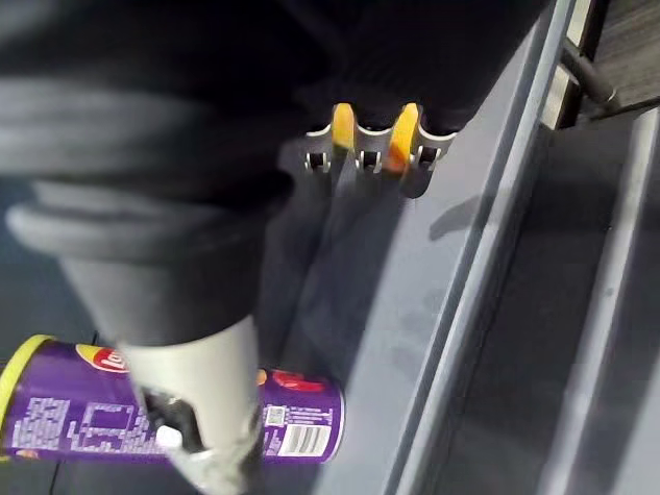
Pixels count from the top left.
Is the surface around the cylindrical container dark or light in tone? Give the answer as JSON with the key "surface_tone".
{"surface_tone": "dark"}
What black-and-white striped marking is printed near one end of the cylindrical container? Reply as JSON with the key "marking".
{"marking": "barcode"}
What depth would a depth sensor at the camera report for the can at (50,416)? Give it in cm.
~14 centimetres.
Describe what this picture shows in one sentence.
A blurry black and white gripper part hangs in front of a purple cylindrical snack can lying on its side on a dark surface, beside a grey raised edge and a metallic piece with two orange-yellow tips.
